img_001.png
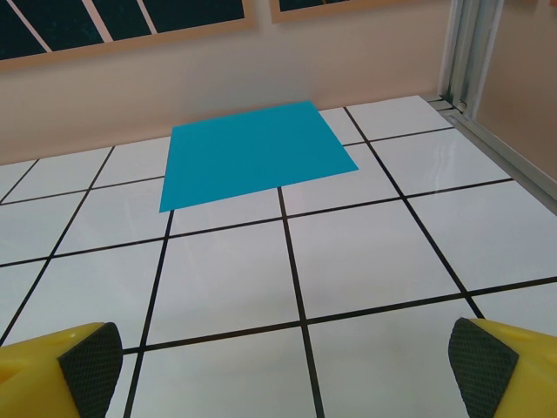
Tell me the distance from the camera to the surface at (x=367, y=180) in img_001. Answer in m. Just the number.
0.314
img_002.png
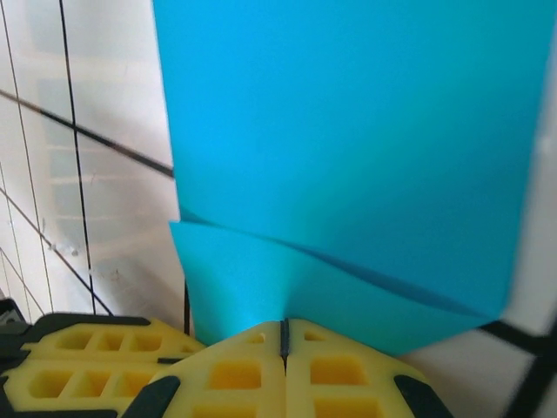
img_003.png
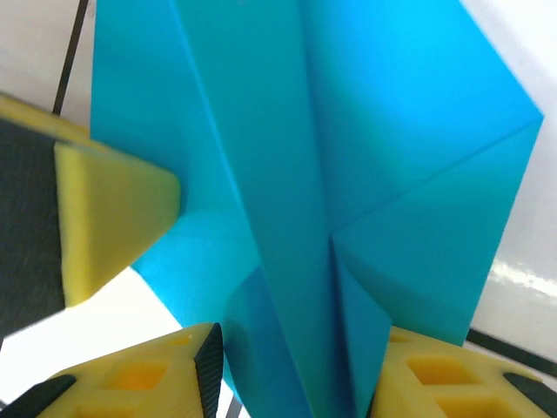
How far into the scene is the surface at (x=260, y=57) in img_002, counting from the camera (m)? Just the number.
0.082
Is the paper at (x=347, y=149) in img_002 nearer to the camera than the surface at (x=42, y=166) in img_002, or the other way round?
paper at (x=347, y=149) in img_002
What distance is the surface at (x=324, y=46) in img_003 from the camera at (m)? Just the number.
0.089
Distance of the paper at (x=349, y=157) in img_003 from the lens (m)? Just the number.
0.092
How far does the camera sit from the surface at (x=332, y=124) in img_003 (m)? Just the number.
0.092
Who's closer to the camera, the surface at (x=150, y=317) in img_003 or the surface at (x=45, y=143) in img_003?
surface at (x=45, y=143) in img_003
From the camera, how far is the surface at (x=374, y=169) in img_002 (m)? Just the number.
0.069
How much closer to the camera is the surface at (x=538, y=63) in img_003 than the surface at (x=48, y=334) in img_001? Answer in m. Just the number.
0.144
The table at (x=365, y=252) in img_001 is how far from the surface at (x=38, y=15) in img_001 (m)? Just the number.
0.431
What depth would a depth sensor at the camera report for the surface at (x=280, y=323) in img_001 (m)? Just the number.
0.211
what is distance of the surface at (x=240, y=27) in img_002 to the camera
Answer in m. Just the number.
0.084
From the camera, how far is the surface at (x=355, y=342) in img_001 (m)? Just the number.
0.195
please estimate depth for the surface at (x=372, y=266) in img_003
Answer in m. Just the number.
0.091
